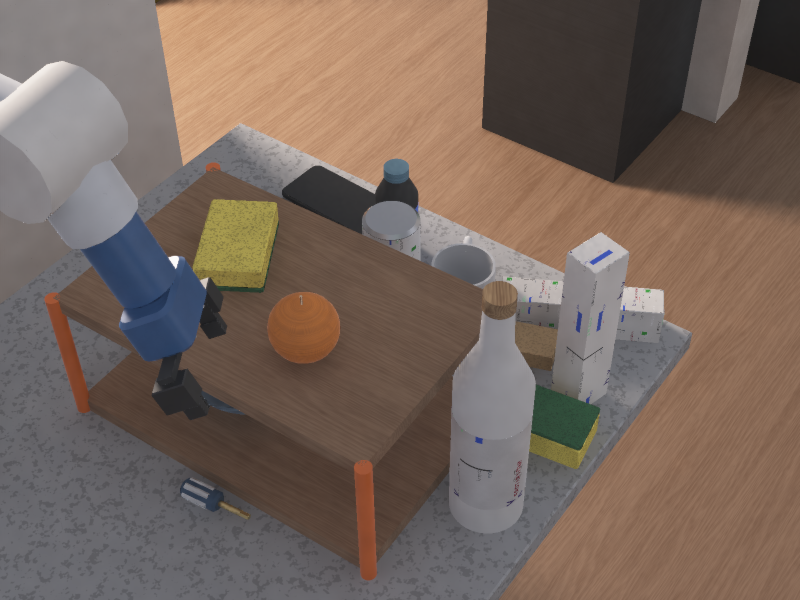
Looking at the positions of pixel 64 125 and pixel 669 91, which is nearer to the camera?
pixel 64 125

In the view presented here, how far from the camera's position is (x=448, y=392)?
134.4 cm

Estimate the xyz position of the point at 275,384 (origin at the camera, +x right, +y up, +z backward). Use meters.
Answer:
(-0.116, -0.079, -1.153)

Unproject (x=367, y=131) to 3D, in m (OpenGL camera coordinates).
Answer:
(-0.071, 0.366, -2.688)

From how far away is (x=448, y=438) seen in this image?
1.299 meters

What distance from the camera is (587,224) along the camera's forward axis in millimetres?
2468

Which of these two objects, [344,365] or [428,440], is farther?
[428,440]

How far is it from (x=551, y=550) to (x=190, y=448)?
0.818 meters

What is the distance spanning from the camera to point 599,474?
2033 millimetres

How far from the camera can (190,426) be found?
4.310ft

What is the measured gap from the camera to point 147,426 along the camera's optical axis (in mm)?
1314

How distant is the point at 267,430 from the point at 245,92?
1618 millimetres

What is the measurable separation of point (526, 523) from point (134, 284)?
544 mm

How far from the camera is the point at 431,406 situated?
133.0 centimetres

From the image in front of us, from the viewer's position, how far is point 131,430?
1323 millimetres

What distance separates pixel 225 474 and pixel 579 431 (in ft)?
1.205

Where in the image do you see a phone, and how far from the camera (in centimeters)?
(330, 197), 159.0 centimeters

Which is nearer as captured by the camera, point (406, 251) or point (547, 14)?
point (406, 251)

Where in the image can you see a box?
[589,318]
